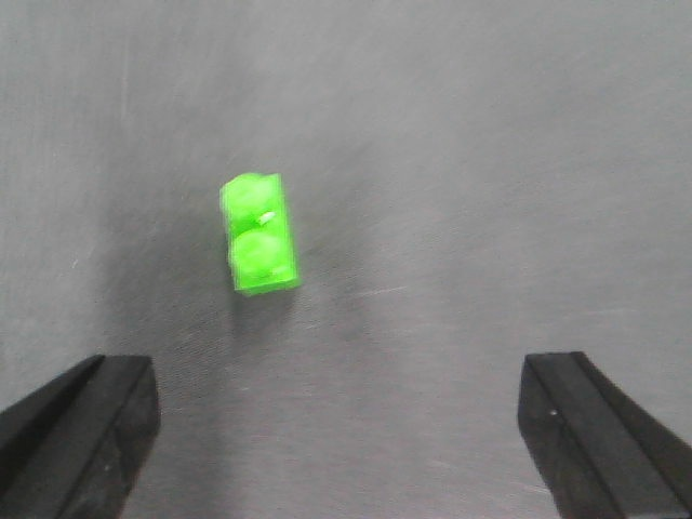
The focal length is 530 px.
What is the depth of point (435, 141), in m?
0.35
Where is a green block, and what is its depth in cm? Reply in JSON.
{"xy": [263, 262], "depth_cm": 29.8}
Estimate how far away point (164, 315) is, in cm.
32.8
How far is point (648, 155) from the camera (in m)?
0.34
